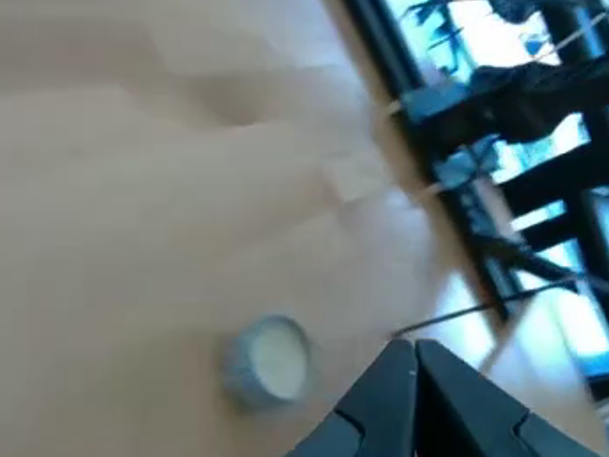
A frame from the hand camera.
- The surface at column 62, row 203 and the surface at column 346, row 262: distance? Give it in inches. Number only.
= 9.9
- How much is the distance from the surface at column 115, row 406 to the surface at column 413, row 180? Give it in inches. Number only.
= 17.3
- What's the distance from my viewpoint to the surface at column 346, row 262? Give it in inches. Number only.
= 20.5
- Which one is closer up, the surface at column 105, row 193 or the surface at column 115, row 406?
= surface at column 115, row 406
